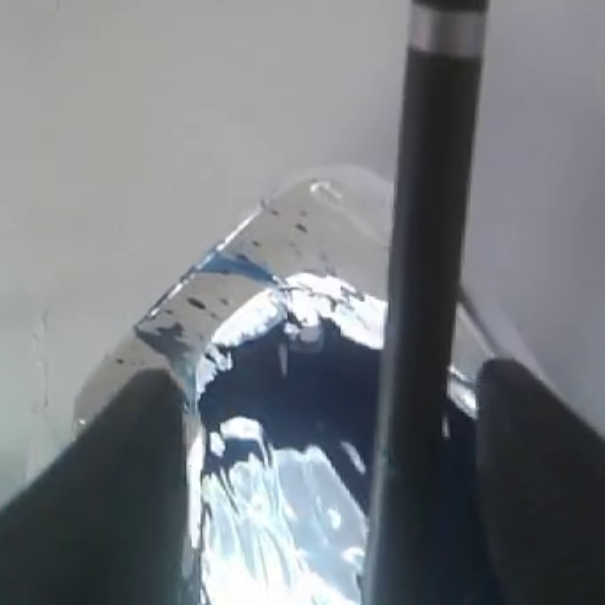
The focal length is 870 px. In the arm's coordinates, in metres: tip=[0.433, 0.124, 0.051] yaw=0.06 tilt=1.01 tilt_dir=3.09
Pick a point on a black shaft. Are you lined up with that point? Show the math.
Black shaft: at (408, 485)
Going straight down, the gripper lands at: (402, 420)
Error right in the picture ≈ 0.003 m
Error up in the picture ≈ -0.009 m
Picture right, in the arm's axes = (cos(yaw), sin(yaw)) = (cos(0.06), sin(0.06)) = (0.998, 0.060)
Picture up, in the arm's axes = (-sin(yaw), cos(yaw)) = (-0.060, 0.998)
Move = error right × picture right + error up × picture up = 0.003 × (0.998, 0.060) + (-0.009) × (-0.060, 0.998) = (0.004, -0.009) m
New position = tip + move = (0.433, 0.124) + (0.004, -0.009) = (0.437, 0.115) m
Distance to move = √(0.004² + (-0.009)²) = 0.010 m
Lined up (within 0.02 m)? 0.010 < 0.02, so yes
